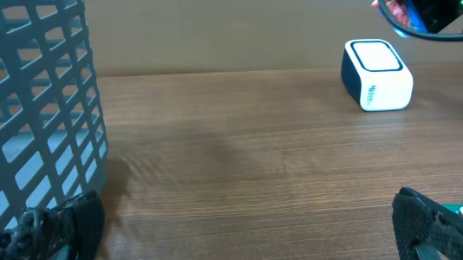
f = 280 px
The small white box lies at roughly 45cm from the camera.
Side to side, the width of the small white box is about 12cm.
